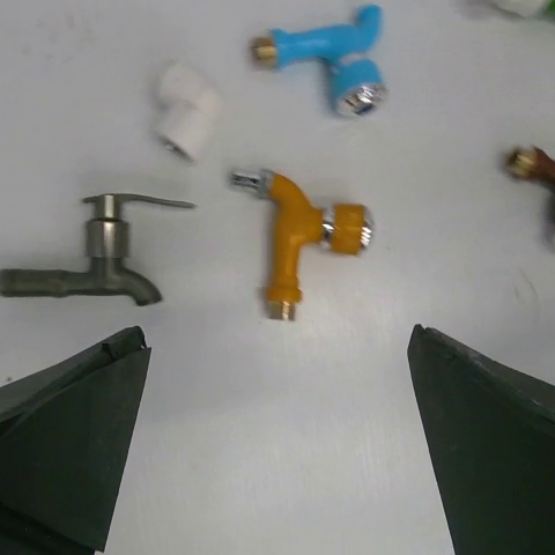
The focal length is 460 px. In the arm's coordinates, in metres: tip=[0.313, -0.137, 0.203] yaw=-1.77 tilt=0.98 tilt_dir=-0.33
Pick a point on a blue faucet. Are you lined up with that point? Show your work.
Blue faucet: at (341, 45)
Spot straight below the gripper: (234, 328)
Gap right in the image: about 0.076 m
Gap up in the image: about 0.211 m
Image right, in the arm's axes = (cos(yaw), sin(yaw)) = (cos(-1.77), sin(-1.77)) = (-0.198, -0.980)
Image up, in the arm's axes = (-sin(yaw), cos(yaw)) = (0.980, -0.198)
Move = gap right * image right + gap up * image up = 0.076 * (-0.198, -0.980) + 0.211 * (0.980, -0.198) = (0.192, -0.116) m
Target = tip + move = (0.313, -0.137) + (0.192, -0.116) = (0.505, -0.253) m
Length of the move = sqrt(0.192^2 + (-0.116)^2) = 0.224 m
Lined up (within 0.02 m)? 0.224 >= 0.02, so no
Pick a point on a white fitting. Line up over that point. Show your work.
White fitting: at (190, 98)
Spot straight below the gripper: (234, 328)
Gap right in the image: about -0.035 m
Gap up in the image: about 0.156 m
Image right, in the arm's axes = (cos(yaw), sin(yaw)) = (cos(-1.77), sin(-1.77)) = (-0.198, -0.980)
Image up, in the arm's axes = (-sin(yaw), cos(yaw)) = (0.980, -0.198)
Move = gap right * image right + gap up * image up = -0.035 * (-0.198, -0.980) + 0.156 * (0.980, -0.198) = (0.160, 0.003) m
Target = tip + move = (0.313, -0.137) + (0.160, 0.003) = (0.473, -0.134) m
Length of the move = sqrt(0.160^2 + 0.003^2) = 0.160 m
Already lined up (within 0.02 m)? 0.160 >= 0.02, so no
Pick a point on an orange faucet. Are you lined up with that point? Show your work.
Orange faucet: at (341, 226)
Spot straight below the gripper: (234, 328)
Gap right in the image: about 0.072 m
Gap up in the image: about 0.072 m
Image right, in the arm's axes = (cos(yaw), sin(yaw)) = (cos(-1.77), sin(-1.77)) = (-0.198, -0.980)
Image up, in the arm's axes = (-sin(yaw), cos(yaw)) = (0.980, -0.198)
Move = gap right * image right + gap up * image up = 0.072 * (-0.198, -0.980) + 0.072 * (0.980, -0.198) = (0.056, -0.085) m
Target = tip + move = (0.313, -0.137) + (0.056, -0.085) = (0.369, -0.222) m
Length of the move = sqrt(0.056^2 + (-0.085)^2) = 0.102 m
Lined up (within 0.02 m)? 0.102 >= 0.02, so no
